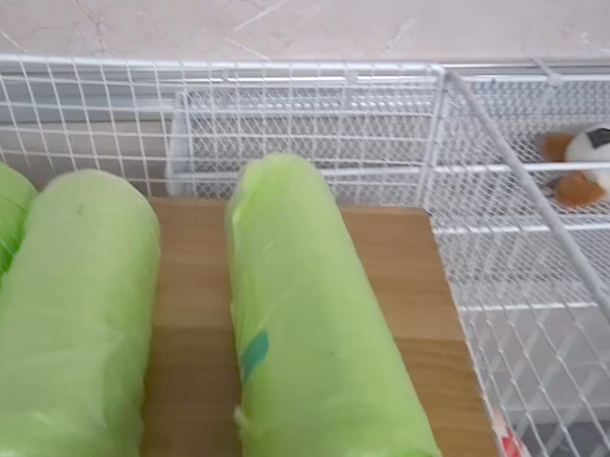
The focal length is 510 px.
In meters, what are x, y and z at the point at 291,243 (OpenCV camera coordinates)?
(-0.006, 0.006, 0.179)

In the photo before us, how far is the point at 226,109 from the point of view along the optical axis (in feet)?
1.30

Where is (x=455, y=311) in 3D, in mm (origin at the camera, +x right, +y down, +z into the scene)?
(64, 35, 226)

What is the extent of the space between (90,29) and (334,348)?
0.33 metres

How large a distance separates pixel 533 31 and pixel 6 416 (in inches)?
17.04

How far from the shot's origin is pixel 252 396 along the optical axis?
147 mm

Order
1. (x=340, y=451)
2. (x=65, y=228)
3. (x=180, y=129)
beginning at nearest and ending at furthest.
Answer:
(x=340, y=451), (x=65, y=228), (x=180, y=129)

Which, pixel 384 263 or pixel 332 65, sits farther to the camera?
pixel 332 65

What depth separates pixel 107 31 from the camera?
383 mm

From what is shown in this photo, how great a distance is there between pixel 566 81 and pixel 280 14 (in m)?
0.22

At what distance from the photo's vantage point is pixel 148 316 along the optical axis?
0.589 feet

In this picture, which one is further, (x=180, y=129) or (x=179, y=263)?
(x=180, y=129)

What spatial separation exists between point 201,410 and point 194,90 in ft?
0.88

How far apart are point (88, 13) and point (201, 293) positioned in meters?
0.25

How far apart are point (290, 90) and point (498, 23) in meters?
0.16

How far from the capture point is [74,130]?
411mm

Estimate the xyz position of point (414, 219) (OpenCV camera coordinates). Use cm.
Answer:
(5.7, -0.3, 28.0)

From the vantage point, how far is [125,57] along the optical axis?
394mm

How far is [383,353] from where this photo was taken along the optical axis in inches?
5.81

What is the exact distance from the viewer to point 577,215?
1.225ft

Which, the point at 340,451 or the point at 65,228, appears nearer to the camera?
the point at 340,451

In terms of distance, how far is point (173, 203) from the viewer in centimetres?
27.7

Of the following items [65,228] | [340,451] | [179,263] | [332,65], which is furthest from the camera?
[332,65]
